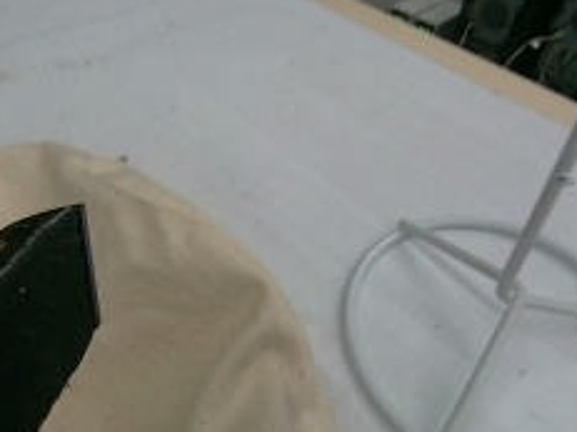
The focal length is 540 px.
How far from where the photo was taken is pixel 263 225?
0.274m

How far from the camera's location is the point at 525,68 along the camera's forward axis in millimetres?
1652

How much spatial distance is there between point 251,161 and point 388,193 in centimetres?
8.0

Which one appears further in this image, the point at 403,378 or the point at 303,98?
the point at 303,98

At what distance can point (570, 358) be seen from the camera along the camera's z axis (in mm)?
231

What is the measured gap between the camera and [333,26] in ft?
1.457

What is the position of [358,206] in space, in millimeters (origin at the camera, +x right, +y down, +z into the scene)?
(37, -6, 290)

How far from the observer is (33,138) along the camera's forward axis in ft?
1.023

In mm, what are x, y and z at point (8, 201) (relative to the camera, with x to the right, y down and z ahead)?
(-127, -7, 245)

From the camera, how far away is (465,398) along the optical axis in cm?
19.9

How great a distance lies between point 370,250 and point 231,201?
0.077 meters

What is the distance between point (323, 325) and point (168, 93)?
20.1 centimetres

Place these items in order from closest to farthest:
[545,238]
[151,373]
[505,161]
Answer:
[151,373] → [545,238] → [505,161]

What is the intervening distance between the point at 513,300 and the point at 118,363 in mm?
153

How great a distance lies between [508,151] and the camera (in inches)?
13.23

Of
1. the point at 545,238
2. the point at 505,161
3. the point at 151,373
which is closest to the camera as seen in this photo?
the point at 151,373

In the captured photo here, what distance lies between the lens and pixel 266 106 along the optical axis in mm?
353

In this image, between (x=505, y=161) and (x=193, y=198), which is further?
(x=505, y=161)

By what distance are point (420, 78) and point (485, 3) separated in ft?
4.146

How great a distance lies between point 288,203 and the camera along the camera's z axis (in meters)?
0.288

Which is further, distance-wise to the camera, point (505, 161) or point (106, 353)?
point (505, 161)

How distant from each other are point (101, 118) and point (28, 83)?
2.64 inches

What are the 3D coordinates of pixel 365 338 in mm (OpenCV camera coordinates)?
(33, 51, 230)
